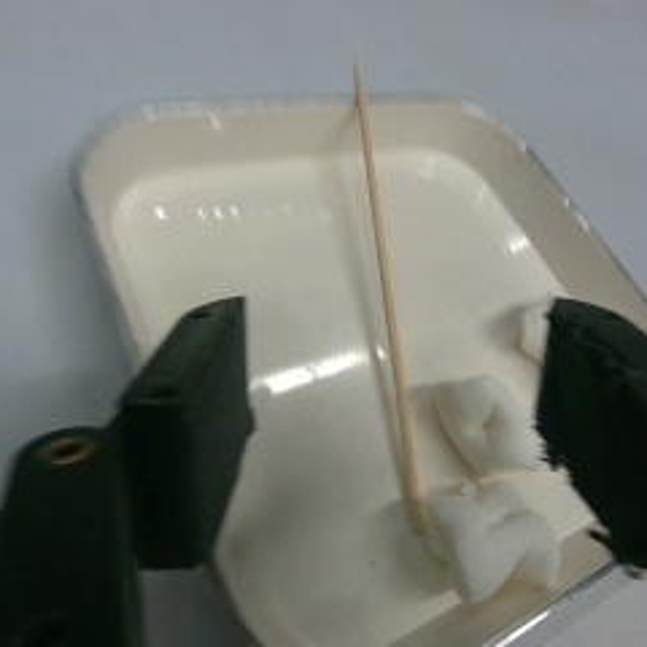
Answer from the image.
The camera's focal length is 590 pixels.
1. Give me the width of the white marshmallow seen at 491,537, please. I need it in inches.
1.0
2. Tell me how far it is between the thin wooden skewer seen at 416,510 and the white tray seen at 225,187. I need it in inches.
4.2
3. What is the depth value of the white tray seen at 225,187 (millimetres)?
174
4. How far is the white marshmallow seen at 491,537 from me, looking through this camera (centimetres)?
12.1
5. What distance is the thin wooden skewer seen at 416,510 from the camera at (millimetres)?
137
